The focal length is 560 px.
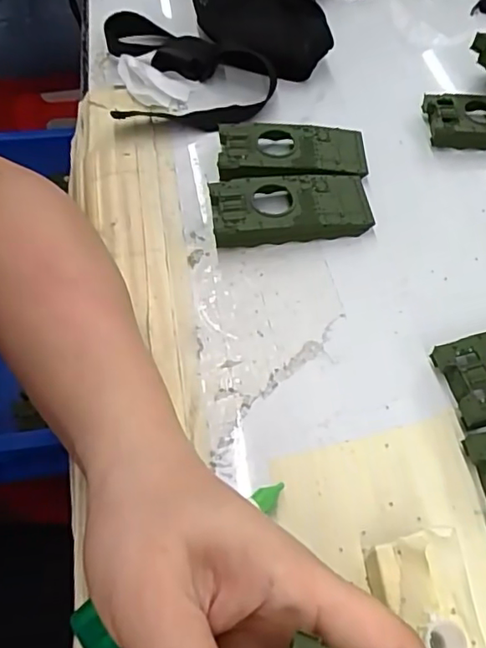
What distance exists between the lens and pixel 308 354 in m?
0.328

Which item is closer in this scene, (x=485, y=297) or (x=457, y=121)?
(x=485, y=297)

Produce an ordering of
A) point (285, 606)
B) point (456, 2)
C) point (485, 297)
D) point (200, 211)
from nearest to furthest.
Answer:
point (285, 606) < point (485, 297) < point (200, 211) < point (456, 2)

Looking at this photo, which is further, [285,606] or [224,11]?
[224,11]

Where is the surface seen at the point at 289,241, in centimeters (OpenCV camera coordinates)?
(3.1, -5.5, 36.6)

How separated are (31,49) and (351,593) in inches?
35.38

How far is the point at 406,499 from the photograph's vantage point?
28.6 cm

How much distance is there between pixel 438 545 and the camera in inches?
9.37

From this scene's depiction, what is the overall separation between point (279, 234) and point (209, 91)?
0.165 metres

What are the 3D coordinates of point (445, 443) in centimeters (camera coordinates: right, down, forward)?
(10.9, 6.3, 29.9)

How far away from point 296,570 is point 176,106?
0.364 meters

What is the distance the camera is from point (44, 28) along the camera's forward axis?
80.7 centimetres

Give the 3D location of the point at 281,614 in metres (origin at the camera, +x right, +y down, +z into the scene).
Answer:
(0.012, 0.086, 0.178)

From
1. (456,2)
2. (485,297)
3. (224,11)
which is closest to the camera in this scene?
(485,297)

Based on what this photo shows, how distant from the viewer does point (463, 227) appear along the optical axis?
1.211 feet

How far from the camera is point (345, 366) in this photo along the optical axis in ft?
1.065

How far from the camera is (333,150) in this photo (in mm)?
391

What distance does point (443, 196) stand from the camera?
387 millimetres

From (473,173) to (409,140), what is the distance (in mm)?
55

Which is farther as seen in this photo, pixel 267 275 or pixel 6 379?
pixel 6 379

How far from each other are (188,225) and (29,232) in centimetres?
10.9

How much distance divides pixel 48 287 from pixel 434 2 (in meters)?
0.478

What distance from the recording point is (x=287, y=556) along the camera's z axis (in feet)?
0.597
